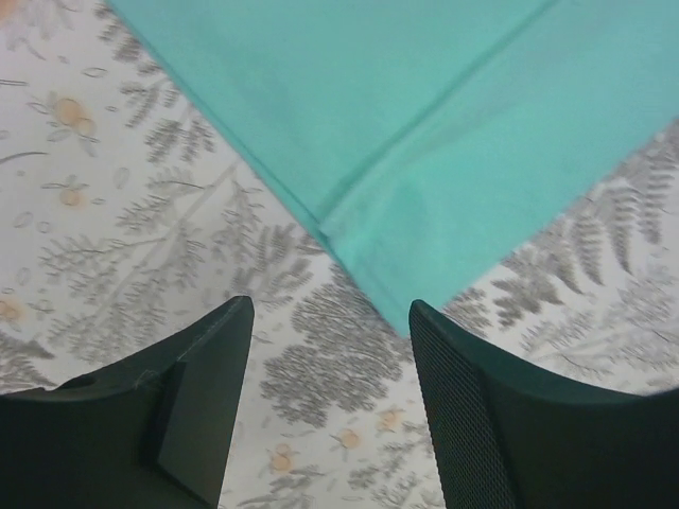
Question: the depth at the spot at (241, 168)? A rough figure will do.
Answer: Around 22 centimeters.

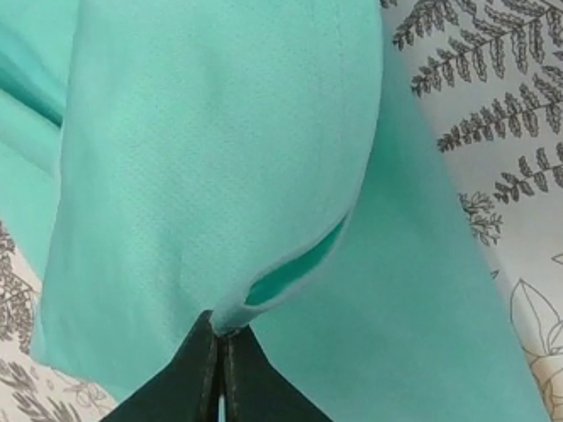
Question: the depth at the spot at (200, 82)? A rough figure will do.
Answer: Around 20 centimeters.

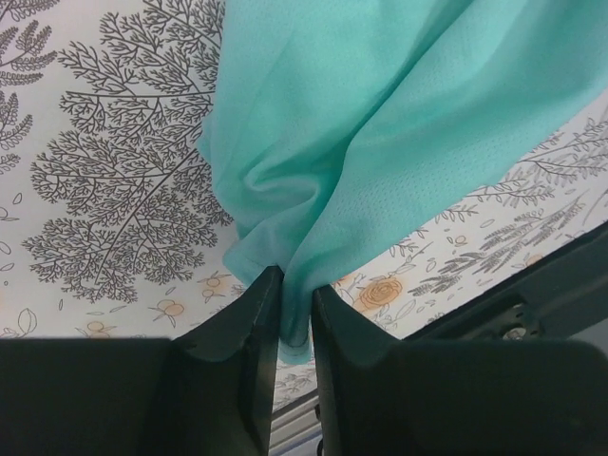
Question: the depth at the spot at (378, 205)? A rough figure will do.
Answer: Around 12 centimeters.

